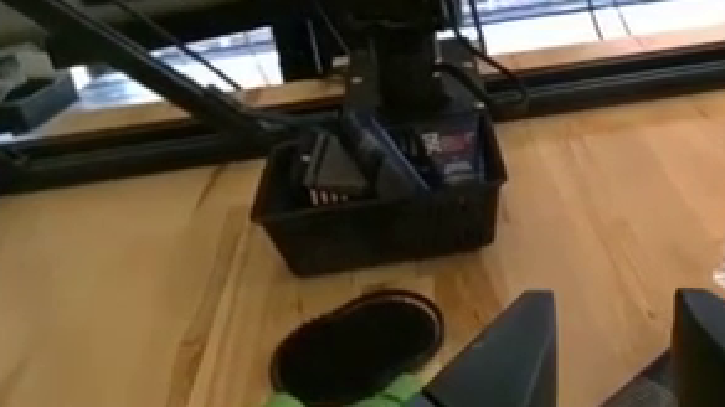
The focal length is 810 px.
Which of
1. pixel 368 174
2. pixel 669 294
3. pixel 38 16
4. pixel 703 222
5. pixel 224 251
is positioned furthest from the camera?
pixel 38 16

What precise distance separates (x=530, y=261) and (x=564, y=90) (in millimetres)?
249

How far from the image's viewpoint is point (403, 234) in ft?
1.672

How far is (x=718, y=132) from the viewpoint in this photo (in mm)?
597

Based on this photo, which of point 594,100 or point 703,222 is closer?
point 703,222

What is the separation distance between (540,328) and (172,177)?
0.648 metres

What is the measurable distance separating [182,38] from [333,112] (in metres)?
0.344

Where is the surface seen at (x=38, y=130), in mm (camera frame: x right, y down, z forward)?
(-289, -68, 824)

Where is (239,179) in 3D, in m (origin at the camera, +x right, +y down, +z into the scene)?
(-0.093, -0.019, 0.684)

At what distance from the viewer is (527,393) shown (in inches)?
2.87

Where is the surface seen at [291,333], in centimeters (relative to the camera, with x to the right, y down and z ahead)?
(-3.6, 7.2, 47.1)

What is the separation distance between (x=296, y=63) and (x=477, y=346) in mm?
1023

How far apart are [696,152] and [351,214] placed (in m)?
0.274

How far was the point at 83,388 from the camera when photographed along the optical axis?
48.1cm

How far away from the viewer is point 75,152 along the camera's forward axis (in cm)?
76.6

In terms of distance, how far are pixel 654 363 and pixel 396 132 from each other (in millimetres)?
262

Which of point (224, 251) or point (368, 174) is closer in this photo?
point (368, 174)

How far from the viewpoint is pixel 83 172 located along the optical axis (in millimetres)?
732

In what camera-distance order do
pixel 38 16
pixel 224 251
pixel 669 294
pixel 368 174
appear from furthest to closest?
pixel 38 16, pixel 224 251, pixel 368 174, pixel 669 294

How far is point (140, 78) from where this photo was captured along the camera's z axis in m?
0.688

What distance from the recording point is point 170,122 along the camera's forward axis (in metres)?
0.775

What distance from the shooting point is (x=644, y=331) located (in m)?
0.414
